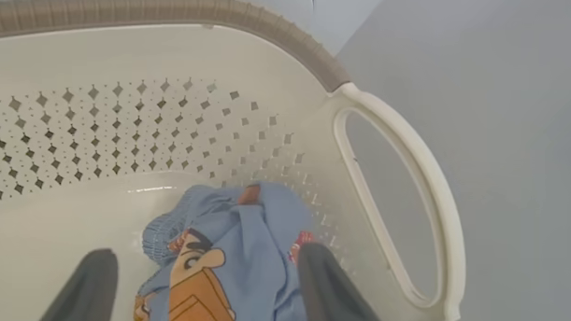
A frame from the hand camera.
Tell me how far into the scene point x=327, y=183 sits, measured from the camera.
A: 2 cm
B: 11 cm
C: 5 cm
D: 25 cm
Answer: D: 25 cm
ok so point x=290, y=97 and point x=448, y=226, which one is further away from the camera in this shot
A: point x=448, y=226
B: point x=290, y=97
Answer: B: point x=290, y=97
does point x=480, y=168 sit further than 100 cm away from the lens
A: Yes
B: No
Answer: B: No
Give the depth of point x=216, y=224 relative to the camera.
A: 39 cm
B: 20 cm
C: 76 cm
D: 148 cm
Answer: B: 20 cm
